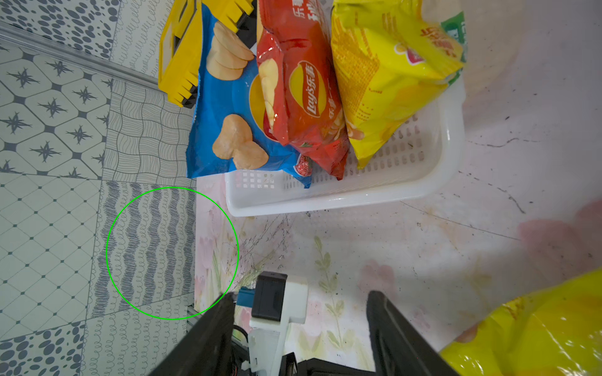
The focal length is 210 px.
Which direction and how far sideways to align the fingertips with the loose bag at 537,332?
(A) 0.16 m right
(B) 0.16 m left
A
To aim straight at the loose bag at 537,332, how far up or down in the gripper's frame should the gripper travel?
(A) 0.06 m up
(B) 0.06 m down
B
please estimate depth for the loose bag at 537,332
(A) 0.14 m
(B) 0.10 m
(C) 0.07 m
A
